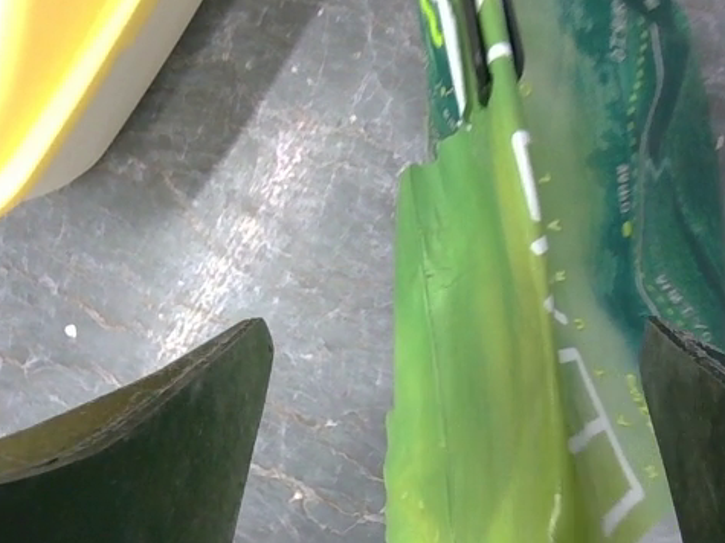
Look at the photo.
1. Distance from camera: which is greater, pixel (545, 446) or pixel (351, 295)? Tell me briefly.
Seen from the camera, of pixel (545, 446) and pixel (351, 295) the further one is pixel (351, 295).
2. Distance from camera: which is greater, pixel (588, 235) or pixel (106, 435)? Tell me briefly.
Seen from the camera, of pixel (588, 235) and pixel (106, 435) the further one is pixel (588, 235).
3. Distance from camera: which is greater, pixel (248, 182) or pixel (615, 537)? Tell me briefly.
Seen from the camera, of pixel (248, 182) and pixel (615, 537) the further one is pixel (248, 182).
